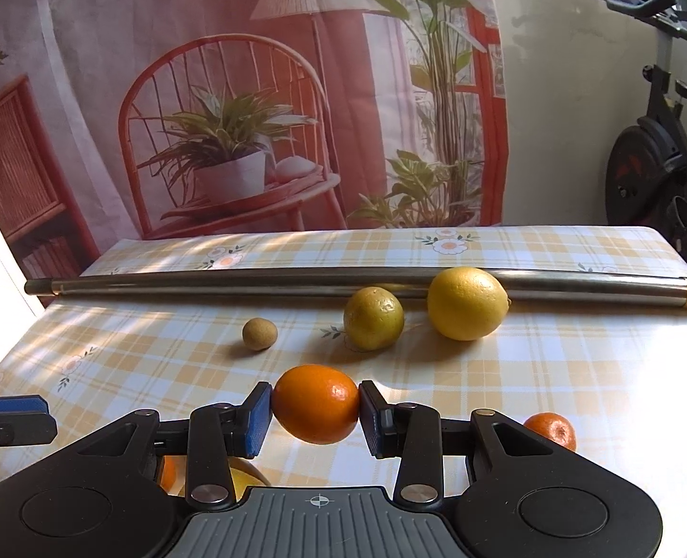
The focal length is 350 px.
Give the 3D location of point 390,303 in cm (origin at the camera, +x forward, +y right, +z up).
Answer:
(25.9, 3.4, -1.7)

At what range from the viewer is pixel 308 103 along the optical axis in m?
0.64

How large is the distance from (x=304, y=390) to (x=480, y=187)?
35.28 inches

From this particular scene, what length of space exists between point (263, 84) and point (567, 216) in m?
1.20

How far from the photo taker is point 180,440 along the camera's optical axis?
0.263 ft

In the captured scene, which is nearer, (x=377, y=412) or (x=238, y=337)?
(x=377, y=412)

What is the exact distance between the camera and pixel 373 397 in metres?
0.12

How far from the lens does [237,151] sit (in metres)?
0.63

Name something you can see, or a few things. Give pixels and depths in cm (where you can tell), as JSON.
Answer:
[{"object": "desk", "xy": [546, 369], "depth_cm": 22.6}, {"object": "brown fruit", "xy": [259, 334], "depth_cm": 28.0}, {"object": "orange", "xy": [316, 403], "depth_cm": 12.3}, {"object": "small mandarin", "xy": [552, 429]}, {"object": "yellow lemon", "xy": [467, 303], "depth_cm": 23.8}, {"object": "metal pole", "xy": [237, 280], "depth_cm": 34.4}]

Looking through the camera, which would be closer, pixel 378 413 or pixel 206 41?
pixel 378 413

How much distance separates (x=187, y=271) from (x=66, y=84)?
1.578 feet

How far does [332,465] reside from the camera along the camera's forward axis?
0.20 m

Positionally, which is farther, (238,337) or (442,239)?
(442,239)

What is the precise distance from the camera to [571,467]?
0.06 m

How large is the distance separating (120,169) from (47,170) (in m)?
0.16

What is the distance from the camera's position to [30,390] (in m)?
0.27

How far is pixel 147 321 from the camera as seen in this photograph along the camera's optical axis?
13.79 inches

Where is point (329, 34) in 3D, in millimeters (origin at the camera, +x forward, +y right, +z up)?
(573, -17, 478)
